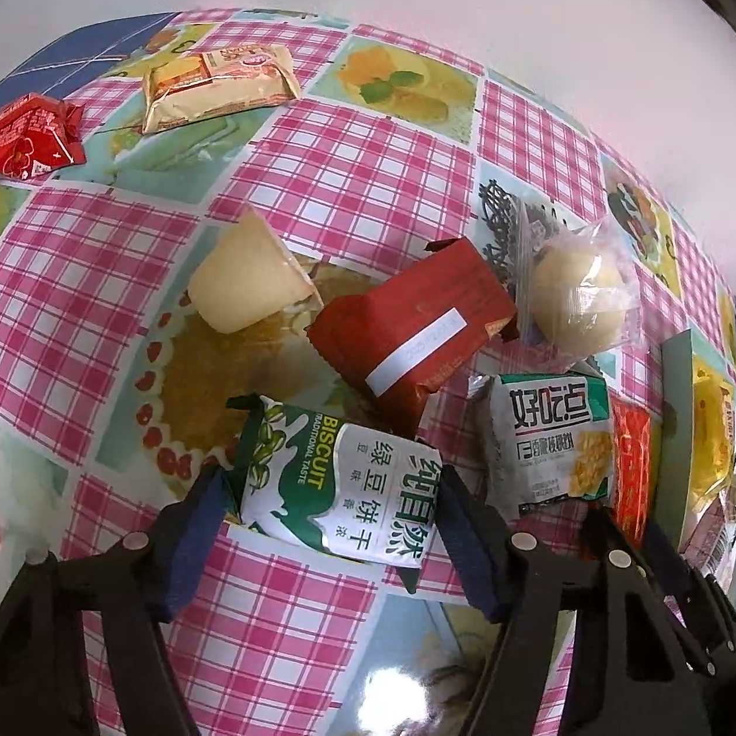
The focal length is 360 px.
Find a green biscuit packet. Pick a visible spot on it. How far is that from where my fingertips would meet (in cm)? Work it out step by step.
Where the fingertips would meet: at (325, 470), depth ≈ 13.1 cm
Green biscuit packet: at (328, 484), depth ≈ 10.3 cm
Ahead = object depth - fingertip depth = 10.3 - 13.1 = -2.8 cm
Right of the fingertips ≈ 0.1 cm
Down from the fingertips ≈ -0.3 cm
Straight-line distance = √(ahead² + right² + down²) = √((-2.8)² + 0.1² + (-0.3)²) = 2.8 cm
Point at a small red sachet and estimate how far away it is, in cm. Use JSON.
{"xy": [397, 339], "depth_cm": 11.9}
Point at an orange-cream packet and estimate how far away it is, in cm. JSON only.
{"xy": [247, 76], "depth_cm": 14.4}
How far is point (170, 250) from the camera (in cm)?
14.4
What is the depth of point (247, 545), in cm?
11.8
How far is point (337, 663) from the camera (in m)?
0.11
